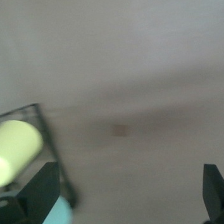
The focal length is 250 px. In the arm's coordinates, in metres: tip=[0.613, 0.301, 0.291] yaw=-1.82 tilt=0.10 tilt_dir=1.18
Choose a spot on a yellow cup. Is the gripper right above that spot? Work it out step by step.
Yellow cup: at (6, 153)
Where the gripper would land: (158, 96)
Offset right in the image ≈ -0.205 m
Offset up in the image ≈ -0.058 m
Image right, in the arm's axes = (cos(yaw), sin(yaw)) = (cos(-1.82), sin(-1.82)) = (-0.247, -0.969)
Image up, in the arm's axes = (-sin(yaw), cos(yaw)) = (0.969, -0.247)
Move = offset right * image right + offset up * image up = -0.205 * (-0.247, -0.969) + (-0.058) * (0.969, -0.247) = (-0.006, 0.213) m
Goal = tip + move = (0.613, 0.301) + (-0.006, 0.213) = (0.607, 0.514) m
Length of the move = sqrt((-0.006)^2 + 0.213^2) = 0.213 m
Lined up (within 0.02 m)? 0.213 >= 0.02, so no
